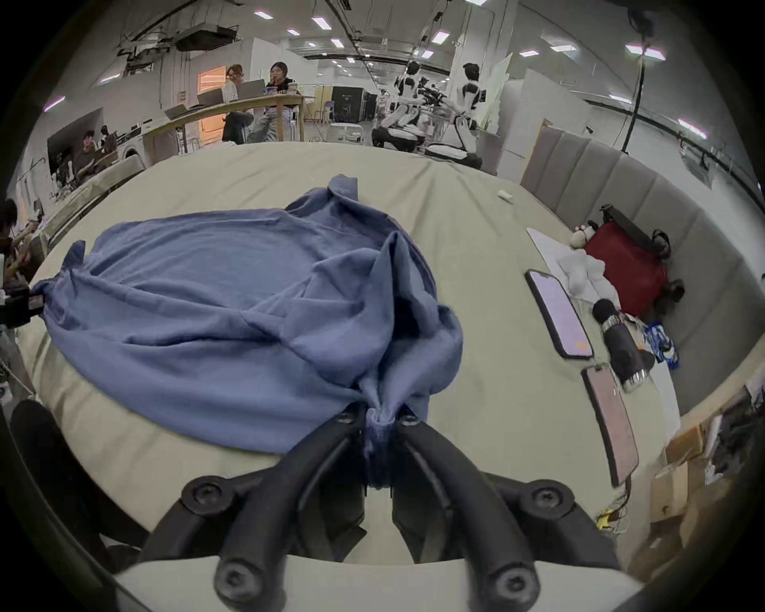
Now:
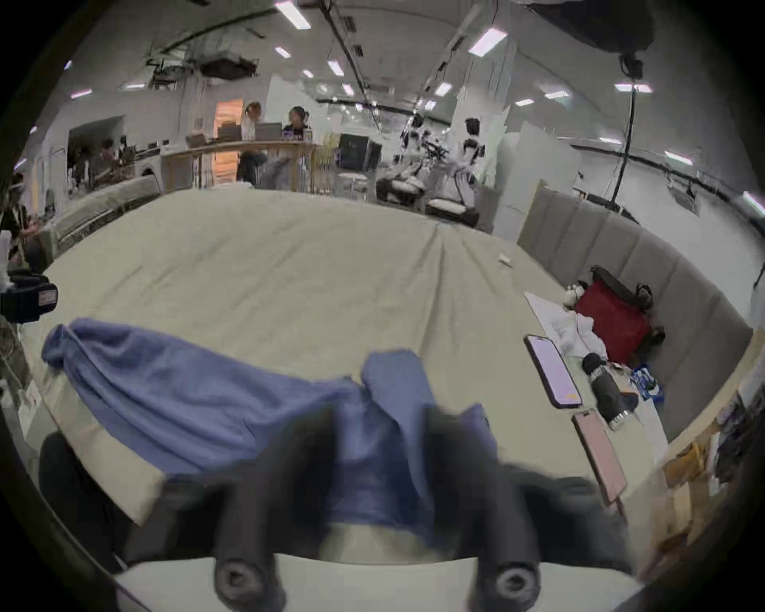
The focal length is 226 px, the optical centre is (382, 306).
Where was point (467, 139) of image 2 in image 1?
[466, 84]
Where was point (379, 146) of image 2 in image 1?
[374, 96]
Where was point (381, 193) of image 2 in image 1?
[377, 142]
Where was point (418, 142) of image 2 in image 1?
[414, 89]
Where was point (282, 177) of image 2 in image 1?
[269, 133]
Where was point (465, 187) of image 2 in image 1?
[467, 133]
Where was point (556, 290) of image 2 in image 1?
[562, 231]
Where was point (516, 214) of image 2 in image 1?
[521, 161]
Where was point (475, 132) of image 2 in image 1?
[474, 77]
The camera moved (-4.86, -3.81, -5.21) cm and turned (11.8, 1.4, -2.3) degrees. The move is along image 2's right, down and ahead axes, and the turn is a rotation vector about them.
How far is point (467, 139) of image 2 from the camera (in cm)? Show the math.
Match in image 1: (466, 84)
Lens distortion: too large to triangulate
Depth ≈ 212.9 cm
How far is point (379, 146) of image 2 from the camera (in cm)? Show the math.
Match in image 1: (374, 96)
Lens distortion: too large to triangulate
Depth ≈ 639.2 cm
